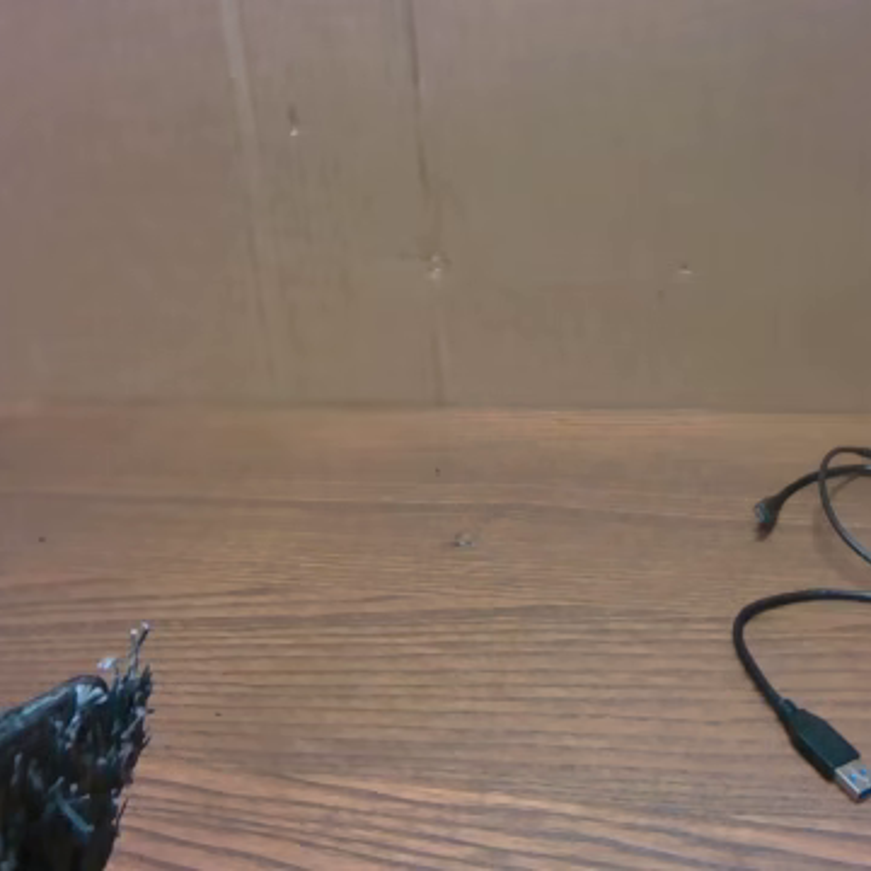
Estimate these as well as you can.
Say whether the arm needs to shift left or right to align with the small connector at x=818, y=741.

Right

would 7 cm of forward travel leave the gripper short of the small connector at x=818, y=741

Yes

